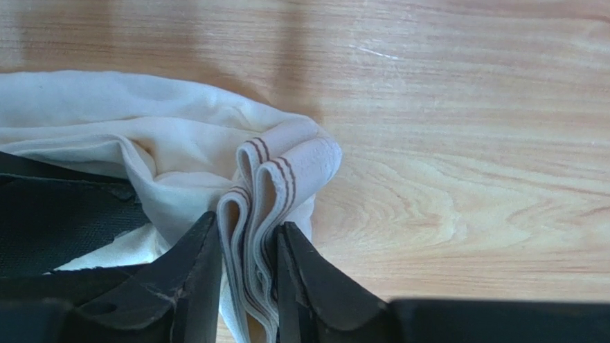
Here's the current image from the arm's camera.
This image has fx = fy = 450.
> Please tell me the depth of the spot at pixel x=467, y=21 as seen from the camera. Use metres.
0.154 meters
> what is distance of the spot at pixel x=43, y=266 to the camera
Use metres.
0.150 meters
> The spot at pixel x=279, y=78 to the spot at pixel x=255, y=108, how far (metres)?
0.014 meters
> The spot at pixel x=255, y=108 nearer to the lens than the spot at pixel x=278, y=151?
no
> What's the straight distance from the spot at pixel x=467, y=21 over to the spot at pixel x=231, y=256 (metres)?
0.108 meters
